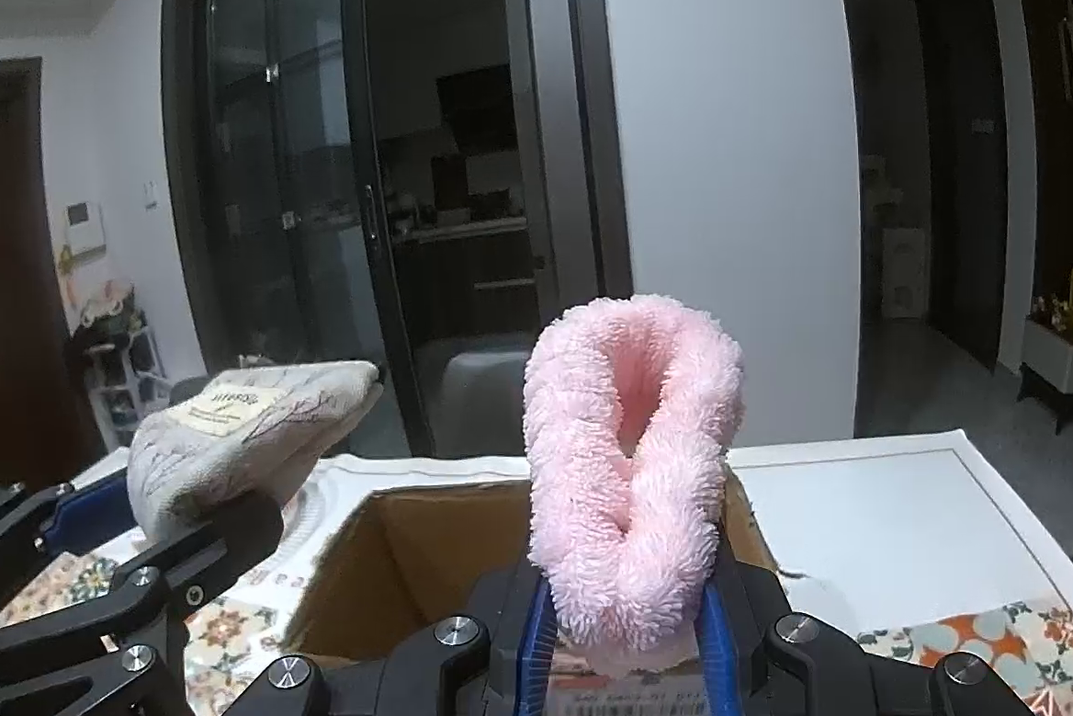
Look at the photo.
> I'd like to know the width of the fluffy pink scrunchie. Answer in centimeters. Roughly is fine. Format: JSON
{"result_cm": 4}
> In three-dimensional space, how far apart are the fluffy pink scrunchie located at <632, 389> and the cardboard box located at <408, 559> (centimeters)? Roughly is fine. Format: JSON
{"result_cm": 29}
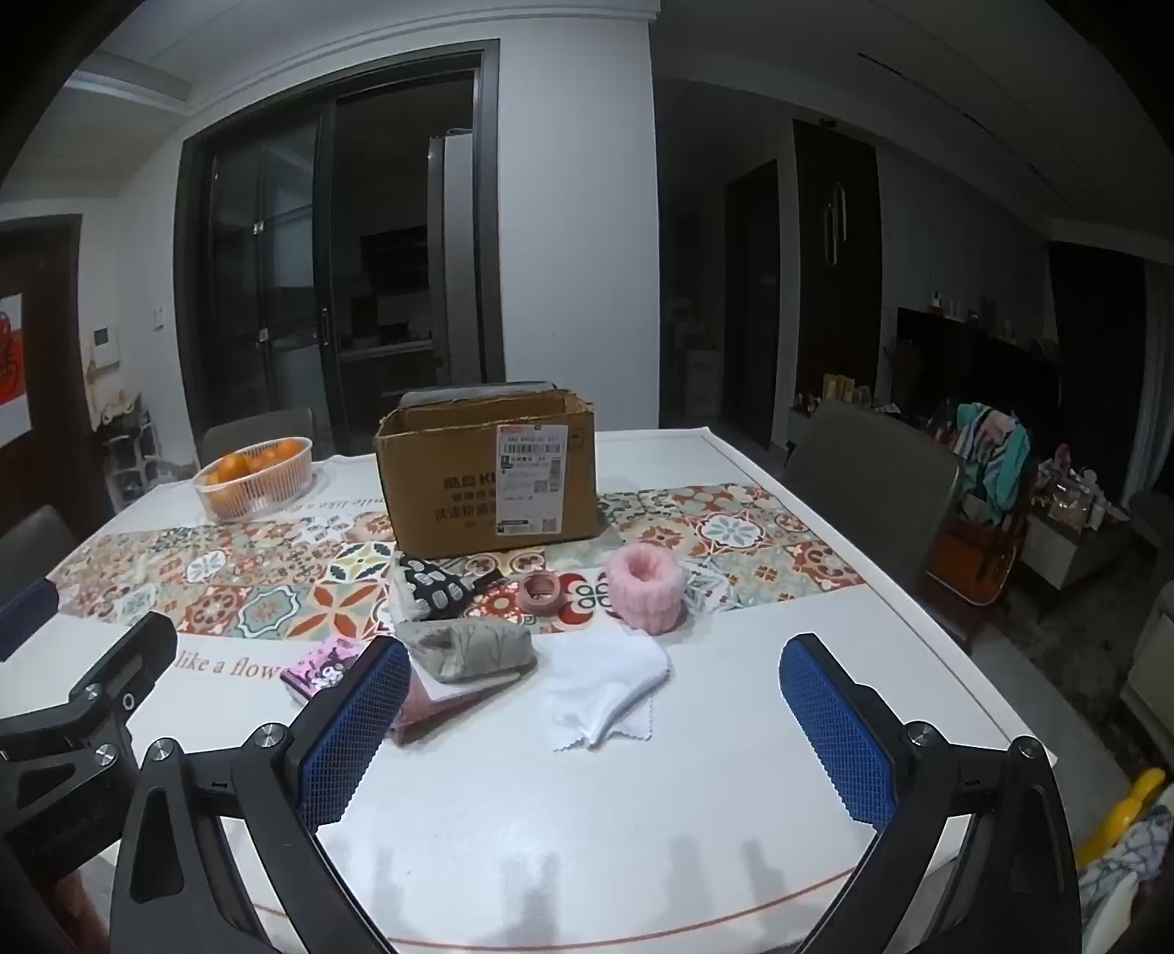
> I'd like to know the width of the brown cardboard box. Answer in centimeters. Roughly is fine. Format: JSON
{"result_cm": 23}
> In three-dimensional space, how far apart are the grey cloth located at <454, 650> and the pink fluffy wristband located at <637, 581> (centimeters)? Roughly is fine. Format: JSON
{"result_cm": 15}
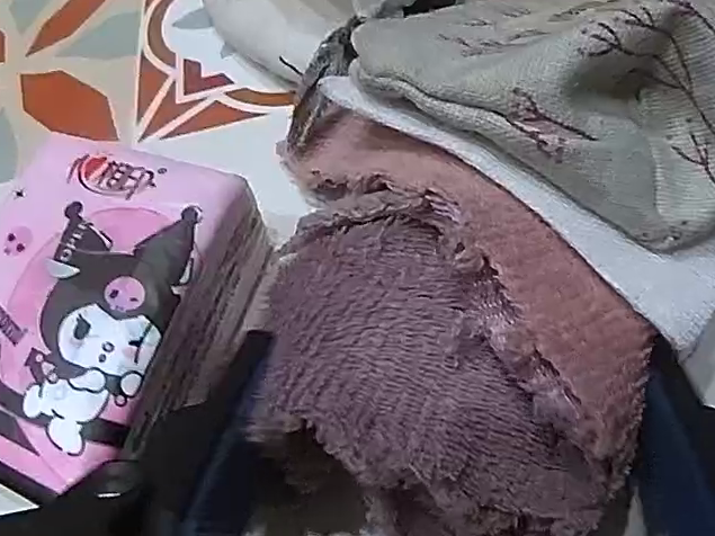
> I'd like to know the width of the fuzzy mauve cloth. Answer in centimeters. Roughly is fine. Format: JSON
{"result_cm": 5}
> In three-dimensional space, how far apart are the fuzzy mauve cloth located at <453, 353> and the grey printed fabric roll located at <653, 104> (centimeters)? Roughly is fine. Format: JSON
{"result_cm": 5}
